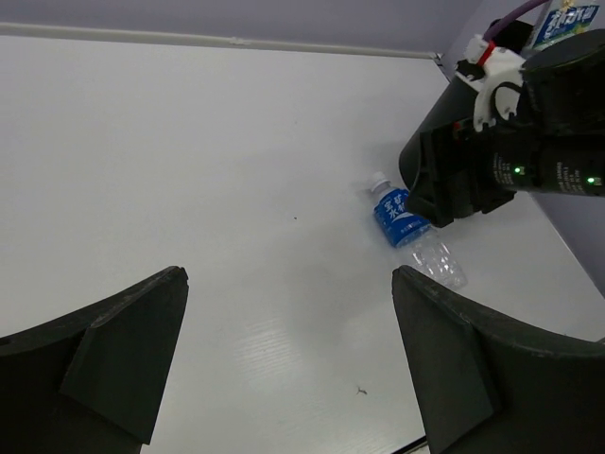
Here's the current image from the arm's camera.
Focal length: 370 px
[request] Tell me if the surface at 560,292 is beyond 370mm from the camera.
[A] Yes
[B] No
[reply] A
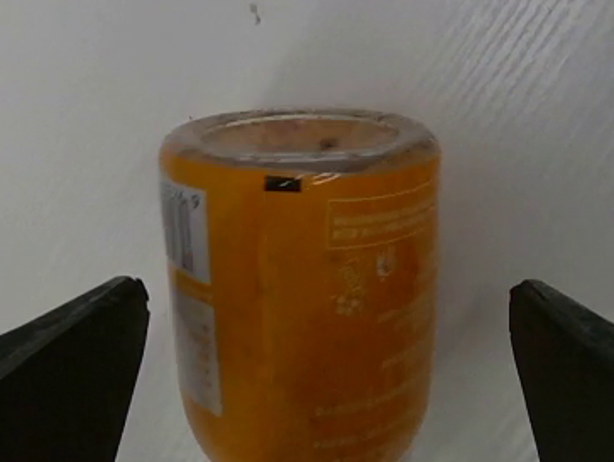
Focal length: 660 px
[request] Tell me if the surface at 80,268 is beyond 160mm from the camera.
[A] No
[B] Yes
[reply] B
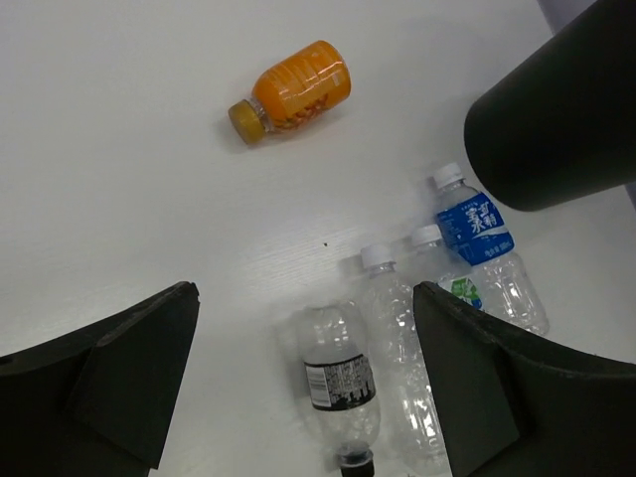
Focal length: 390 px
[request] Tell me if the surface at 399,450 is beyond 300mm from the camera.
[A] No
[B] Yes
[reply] B
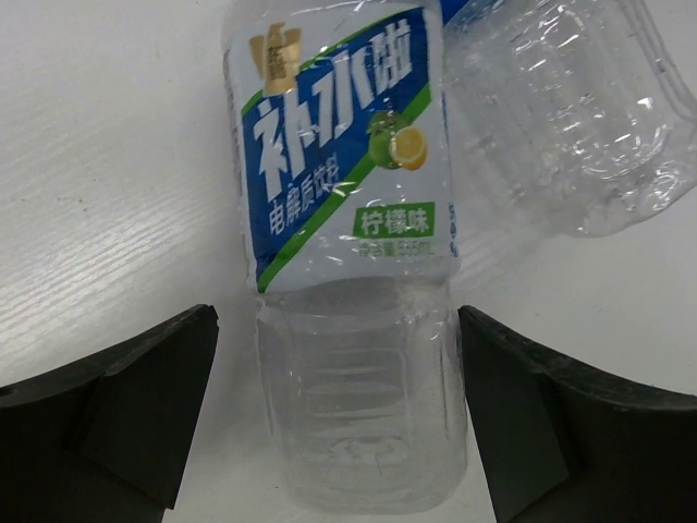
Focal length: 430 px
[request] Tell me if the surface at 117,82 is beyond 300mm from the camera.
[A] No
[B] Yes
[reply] A
